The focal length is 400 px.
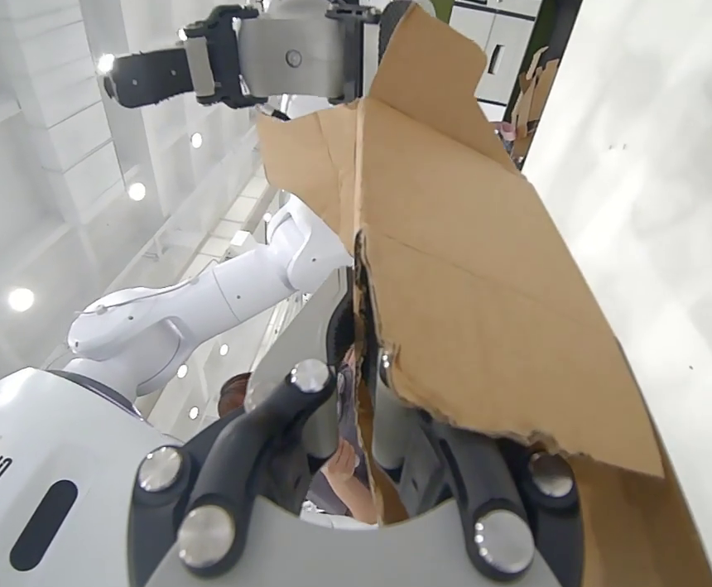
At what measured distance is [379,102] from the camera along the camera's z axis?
0.15 metres

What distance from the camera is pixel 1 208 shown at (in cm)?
379.3

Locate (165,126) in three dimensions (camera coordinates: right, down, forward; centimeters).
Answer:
(-260.5, -224.6, 516.2)

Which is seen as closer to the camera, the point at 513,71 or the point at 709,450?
the point at 709,450

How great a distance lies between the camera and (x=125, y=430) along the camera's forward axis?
16.16 inches

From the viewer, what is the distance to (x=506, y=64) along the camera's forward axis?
1.42m

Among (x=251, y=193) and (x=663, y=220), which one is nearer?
(x=663, y=220)

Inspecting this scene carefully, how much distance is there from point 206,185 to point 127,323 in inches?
251.01

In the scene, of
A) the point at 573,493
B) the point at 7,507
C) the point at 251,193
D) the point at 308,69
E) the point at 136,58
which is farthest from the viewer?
the point at 251,193

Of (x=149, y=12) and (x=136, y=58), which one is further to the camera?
(x=149, y=12)

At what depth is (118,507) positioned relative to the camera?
0.36 m

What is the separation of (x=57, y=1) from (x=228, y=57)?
17.608 ft

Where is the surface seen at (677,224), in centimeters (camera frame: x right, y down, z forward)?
(22.7, -4.8, 25.9)

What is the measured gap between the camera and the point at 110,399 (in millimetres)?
440

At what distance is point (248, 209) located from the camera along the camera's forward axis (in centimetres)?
670.7

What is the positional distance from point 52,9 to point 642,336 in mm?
5507

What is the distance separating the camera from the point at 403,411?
0.08 meters

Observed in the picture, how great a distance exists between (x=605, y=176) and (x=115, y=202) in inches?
223.73

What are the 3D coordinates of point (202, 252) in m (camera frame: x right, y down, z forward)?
(-2.461, -0.655, 6.226)

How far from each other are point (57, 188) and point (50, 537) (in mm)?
5046

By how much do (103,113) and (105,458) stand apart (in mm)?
5371

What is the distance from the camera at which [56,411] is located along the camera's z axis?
38.4 cm

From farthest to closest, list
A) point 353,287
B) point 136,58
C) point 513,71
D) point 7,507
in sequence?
point 513,71
point 7,507
point 136,58
point 353,287
